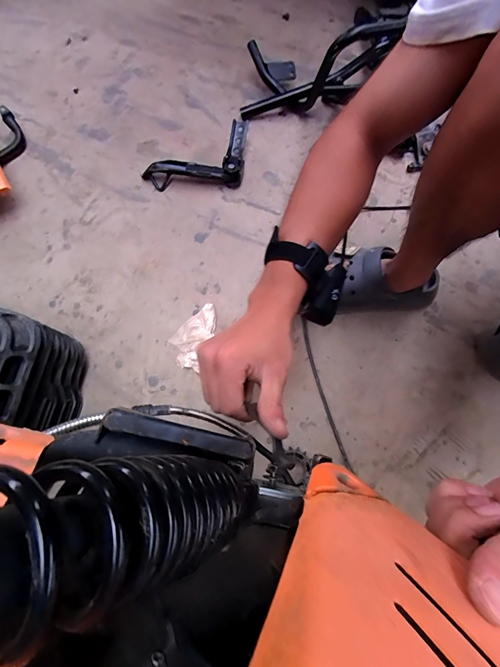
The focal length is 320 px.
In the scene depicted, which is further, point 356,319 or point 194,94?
point 194,94

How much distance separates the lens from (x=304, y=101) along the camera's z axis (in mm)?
658

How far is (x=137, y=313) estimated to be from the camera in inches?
22.33

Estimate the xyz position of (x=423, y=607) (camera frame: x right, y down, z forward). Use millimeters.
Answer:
(70, 111, 130)

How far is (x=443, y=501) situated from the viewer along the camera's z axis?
0.195 meters

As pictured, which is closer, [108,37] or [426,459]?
[426,459]

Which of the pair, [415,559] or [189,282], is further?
[189,282]

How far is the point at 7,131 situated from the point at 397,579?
36.65 inches

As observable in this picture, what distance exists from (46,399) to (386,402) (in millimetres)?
517

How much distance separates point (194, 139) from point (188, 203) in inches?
6.35

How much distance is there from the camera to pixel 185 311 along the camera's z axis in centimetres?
56.7

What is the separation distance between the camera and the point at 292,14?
0.786 meters

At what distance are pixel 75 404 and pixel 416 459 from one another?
1.779 feet

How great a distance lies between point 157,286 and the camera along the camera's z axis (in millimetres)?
576

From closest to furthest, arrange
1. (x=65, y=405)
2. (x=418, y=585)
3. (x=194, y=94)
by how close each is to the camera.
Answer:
1. (x=418, y=585)
2. (x=65, y=405)
3. (x=194, y=94)

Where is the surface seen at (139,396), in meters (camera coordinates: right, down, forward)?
(-0.179, 0.102, 0.522)

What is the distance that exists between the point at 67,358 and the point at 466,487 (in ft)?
1.635

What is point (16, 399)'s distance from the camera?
0.394 meters

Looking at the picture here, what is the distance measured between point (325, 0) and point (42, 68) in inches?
27.42

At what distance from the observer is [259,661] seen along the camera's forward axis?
107 mm

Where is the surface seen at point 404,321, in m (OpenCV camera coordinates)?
(0.273, -0.021, 0.569)

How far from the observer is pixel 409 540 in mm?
165

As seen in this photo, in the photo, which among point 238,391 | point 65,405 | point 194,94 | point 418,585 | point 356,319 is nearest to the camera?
point 418,585
